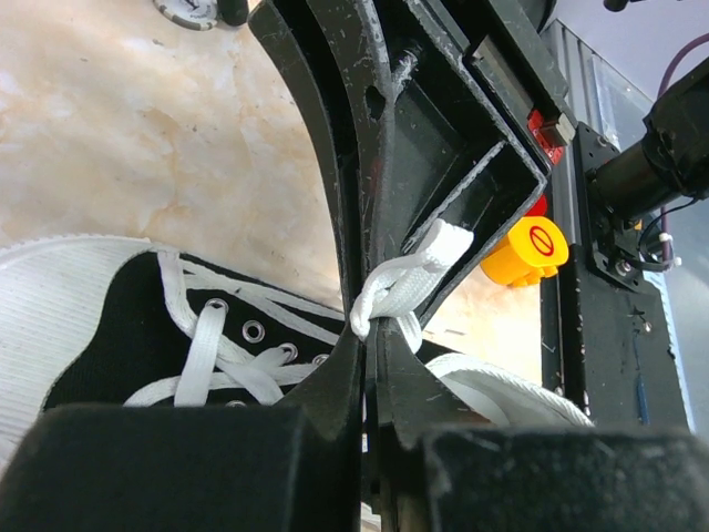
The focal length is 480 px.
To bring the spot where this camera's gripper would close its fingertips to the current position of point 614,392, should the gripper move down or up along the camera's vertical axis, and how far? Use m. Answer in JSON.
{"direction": "down", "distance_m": 0.074}

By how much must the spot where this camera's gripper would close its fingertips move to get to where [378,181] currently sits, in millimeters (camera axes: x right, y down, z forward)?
(1, -44, -10)

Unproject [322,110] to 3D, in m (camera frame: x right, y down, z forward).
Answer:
(-0.010, -0.050, 0.155)

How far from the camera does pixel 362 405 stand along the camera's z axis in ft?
0.29

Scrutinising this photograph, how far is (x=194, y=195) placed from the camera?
245 mm

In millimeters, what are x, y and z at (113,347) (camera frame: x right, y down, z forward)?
(-79, 27, 159)

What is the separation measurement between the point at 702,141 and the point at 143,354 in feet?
1.34

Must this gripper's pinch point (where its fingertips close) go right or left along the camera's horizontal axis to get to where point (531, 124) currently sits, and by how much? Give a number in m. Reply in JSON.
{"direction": "right", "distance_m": 0.051}

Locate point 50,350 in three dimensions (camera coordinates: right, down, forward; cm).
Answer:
(-9.3, 2.6, 14.9)

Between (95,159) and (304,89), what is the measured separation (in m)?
0.12

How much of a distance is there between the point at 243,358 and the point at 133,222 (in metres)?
0.10

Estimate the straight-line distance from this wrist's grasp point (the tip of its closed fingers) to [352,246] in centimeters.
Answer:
2.8

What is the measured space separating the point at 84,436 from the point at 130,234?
0.21 meters

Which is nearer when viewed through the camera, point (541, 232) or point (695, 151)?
point (541, 232)

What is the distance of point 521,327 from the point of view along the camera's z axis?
0.33 metres

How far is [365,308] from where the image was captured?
0.13m

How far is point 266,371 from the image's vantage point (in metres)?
0.17

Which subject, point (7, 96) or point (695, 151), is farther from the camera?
point (695, 151)

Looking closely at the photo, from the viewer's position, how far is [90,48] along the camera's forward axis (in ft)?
0.82

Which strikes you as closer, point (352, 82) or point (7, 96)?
point (352, 82)

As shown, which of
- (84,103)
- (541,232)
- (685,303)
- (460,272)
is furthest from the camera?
(685,303)

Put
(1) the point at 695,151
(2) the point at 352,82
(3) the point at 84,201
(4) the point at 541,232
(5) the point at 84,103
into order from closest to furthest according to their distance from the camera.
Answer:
(2) the point at 352,82 < (3) the point at 84,201 < (5) the point at 84,103 < (4) the point at 541,232 < (1) the point at 695,151

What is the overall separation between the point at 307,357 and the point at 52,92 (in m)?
0.18

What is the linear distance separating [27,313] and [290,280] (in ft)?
0.40

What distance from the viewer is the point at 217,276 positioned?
0.18 meters

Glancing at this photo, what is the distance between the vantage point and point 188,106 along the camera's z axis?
26.7 cm

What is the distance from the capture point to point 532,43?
14.2 centimetres
